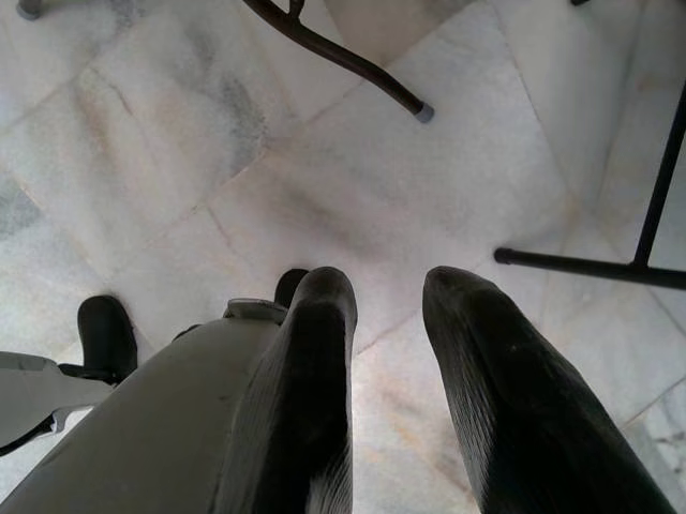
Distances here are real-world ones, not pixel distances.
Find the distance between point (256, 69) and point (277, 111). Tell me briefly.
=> ~74 mm
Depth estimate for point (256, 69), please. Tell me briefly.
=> 665 mm or so.
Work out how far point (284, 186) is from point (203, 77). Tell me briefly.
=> The distance is about 212 mm.
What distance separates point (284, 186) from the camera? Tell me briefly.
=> It's 660 mm away.
